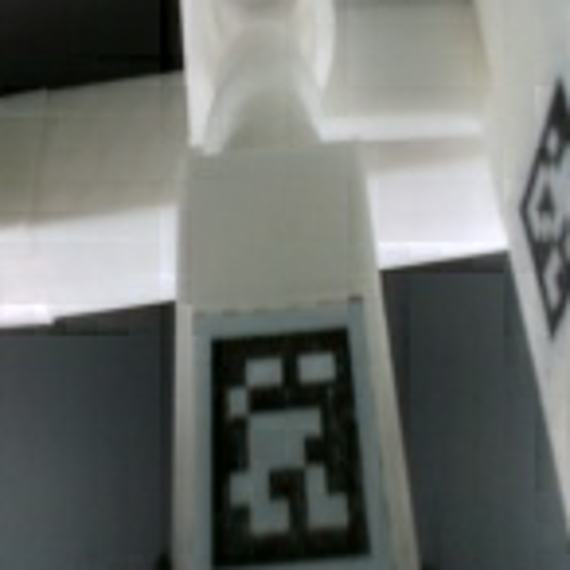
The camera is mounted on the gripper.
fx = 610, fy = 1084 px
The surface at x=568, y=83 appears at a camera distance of 11.6cm.
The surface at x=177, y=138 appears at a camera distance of 16.4cm.
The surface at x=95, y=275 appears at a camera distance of 16.3cm.
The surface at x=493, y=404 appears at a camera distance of 25.6cm.
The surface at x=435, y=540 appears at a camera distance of 30.3cm.
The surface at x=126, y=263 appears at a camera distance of 16.2cm.
